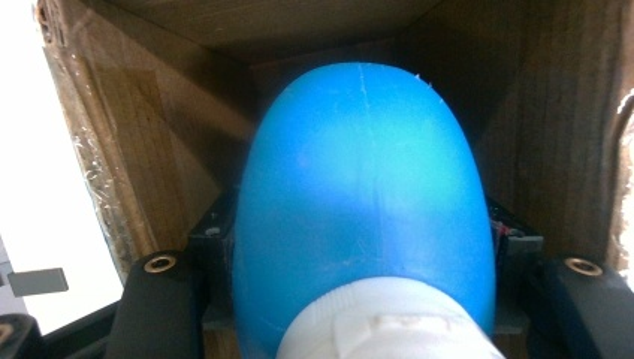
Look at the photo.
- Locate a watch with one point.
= not visible
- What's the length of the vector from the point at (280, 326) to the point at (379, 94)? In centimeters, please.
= 5.3
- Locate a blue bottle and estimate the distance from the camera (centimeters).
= (362, 202), 6.4 cm
